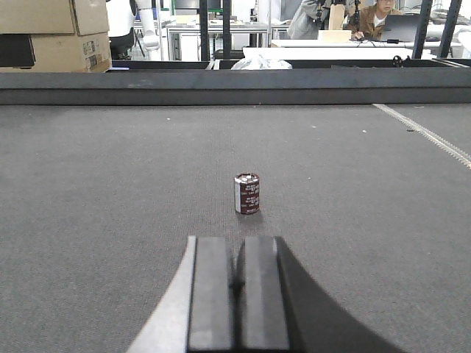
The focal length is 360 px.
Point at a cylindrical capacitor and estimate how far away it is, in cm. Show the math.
Location: (247, 193)
Opposite edges: (246, 173), (246, 214)
Span in pixels = 214 − 173 = 41 px
True span ≈ 4.9 cm
Distance from the camera = focal length × true span ÷ span in pixels = 360 × 4.9 ÷ 41 = 43.0 cm
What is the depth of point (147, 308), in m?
0.307
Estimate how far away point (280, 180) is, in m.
0.517
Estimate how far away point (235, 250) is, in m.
0.406
